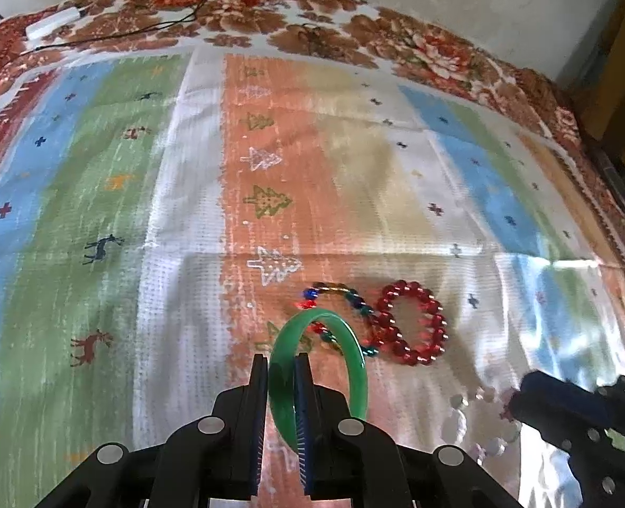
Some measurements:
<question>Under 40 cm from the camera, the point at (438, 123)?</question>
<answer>no</answer>
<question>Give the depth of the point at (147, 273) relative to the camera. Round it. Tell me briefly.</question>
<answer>Approximately 22 cm.</answer>
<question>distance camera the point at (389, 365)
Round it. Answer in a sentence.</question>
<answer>It's roughly 24 cm from the lens.</answer>
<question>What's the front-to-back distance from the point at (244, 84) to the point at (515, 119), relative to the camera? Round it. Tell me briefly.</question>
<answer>About 32 cm further away.</answer>
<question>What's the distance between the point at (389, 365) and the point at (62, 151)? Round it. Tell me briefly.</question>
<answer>Just about 40 cm.</answer>
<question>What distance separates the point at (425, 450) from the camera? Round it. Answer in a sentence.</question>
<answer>It's 20 cm away.</answer>
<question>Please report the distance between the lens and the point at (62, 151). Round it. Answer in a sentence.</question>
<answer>That's 27 cm.</answer>
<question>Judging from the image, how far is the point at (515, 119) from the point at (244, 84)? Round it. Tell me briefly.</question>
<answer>Straight line: 75 cm.</answer>
